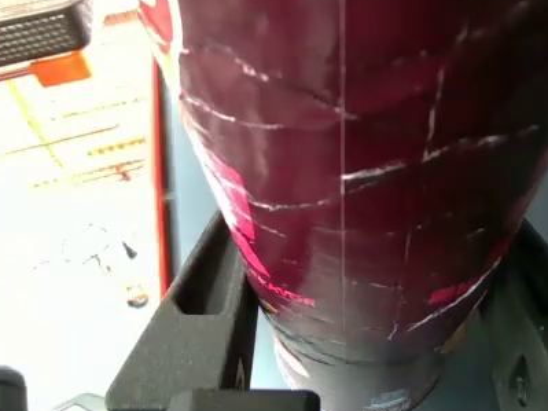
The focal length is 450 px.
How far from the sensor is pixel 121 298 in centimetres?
126.6

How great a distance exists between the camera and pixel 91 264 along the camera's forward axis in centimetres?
137.6

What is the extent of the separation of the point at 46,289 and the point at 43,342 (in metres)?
0.173

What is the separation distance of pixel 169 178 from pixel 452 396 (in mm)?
210

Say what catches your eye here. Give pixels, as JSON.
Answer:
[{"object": "can", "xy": [363, 153]}]

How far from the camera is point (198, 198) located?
11.16 inches

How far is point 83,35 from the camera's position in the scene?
0.656m

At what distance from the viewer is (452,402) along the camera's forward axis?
0.188 m

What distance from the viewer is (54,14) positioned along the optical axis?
62.9 centimetres

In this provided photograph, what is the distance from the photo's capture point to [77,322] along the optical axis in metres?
1.266

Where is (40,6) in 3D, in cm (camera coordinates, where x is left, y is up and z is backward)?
(31.6, 27.3, -64.8)

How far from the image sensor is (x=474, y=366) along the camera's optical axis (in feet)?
0.634

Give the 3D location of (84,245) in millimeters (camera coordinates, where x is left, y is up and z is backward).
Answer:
(562, -119, -1432)
